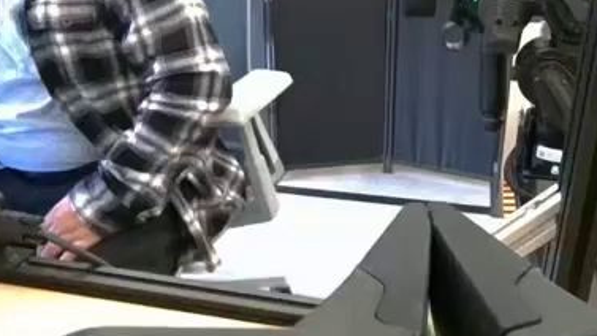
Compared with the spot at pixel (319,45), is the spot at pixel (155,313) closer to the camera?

yes

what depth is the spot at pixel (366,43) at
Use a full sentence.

The spot at pixel (366,43) lies at roughly 1.56 m from the camera.

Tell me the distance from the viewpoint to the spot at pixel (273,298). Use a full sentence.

Seen from the camera, the spot at pixel (273,298) lies at a depth of 0.40 m.

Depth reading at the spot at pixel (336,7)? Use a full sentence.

The distance from the camera to the spot at pixel (336,7) is 1.54 m.

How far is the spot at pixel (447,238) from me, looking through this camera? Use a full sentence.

The camera's distance to the spot at pixel (447,238) comes out to 0.08 m.

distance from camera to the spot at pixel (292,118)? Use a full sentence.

Looking through the camera, the spot at pixel (292,118) is about 1.70 m away.

